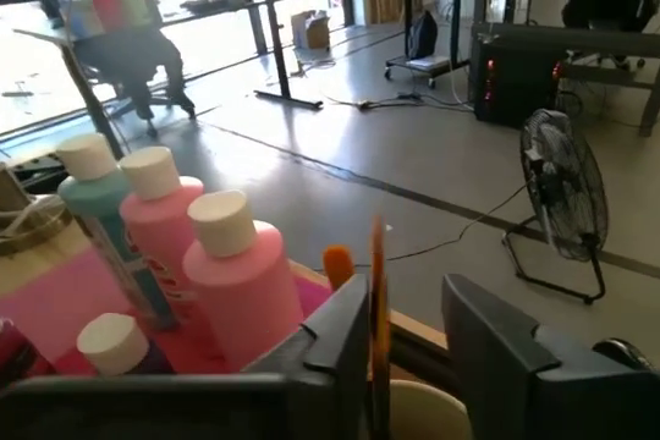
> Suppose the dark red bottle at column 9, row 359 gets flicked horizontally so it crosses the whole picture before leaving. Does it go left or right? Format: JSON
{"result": "right"}
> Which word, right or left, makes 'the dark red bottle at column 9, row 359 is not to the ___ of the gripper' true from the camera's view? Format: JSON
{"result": "right"}
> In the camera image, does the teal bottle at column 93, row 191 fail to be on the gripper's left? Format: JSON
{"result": "no"}
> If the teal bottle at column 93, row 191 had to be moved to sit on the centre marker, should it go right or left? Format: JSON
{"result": "right"}
